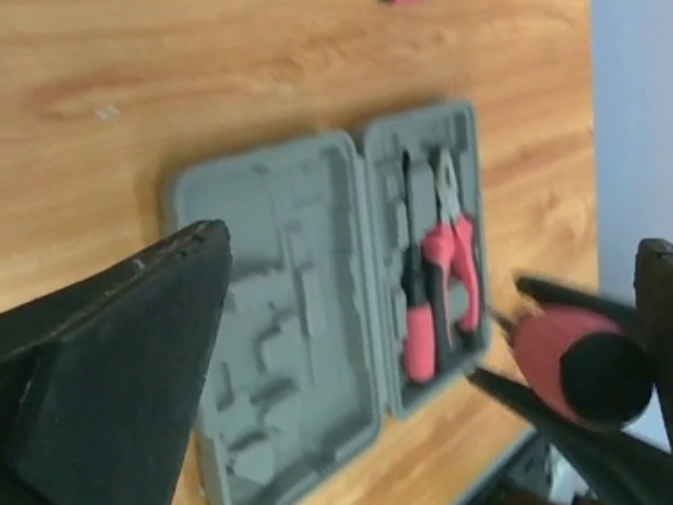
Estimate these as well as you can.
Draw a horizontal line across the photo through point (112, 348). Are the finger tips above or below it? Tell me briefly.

The finger tips appear above point (112, 348) in the photo.

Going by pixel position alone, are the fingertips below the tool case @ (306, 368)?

No.

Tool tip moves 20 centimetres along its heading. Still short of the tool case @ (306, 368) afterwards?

No.

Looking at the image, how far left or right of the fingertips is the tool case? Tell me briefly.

7 centimetres left to line up with the tool case.

